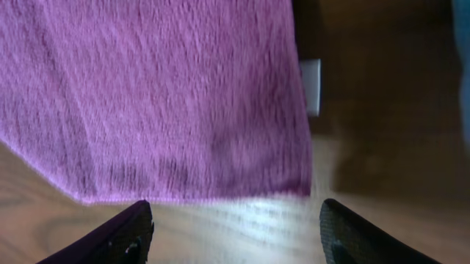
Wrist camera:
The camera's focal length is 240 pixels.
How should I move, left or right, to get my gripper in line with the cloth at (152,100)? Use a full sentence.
Aligning the TCP with the cloth at (152,100) requires a shift to the left.

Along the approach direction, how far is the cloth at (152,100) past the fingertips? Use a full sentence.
For the fingertips to be even with the cloth at (152,100), the arm must advance 1.8 in.

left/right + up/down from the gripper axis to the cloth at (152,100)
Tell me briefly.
Shift 1.6 in left and 1.4 in up.

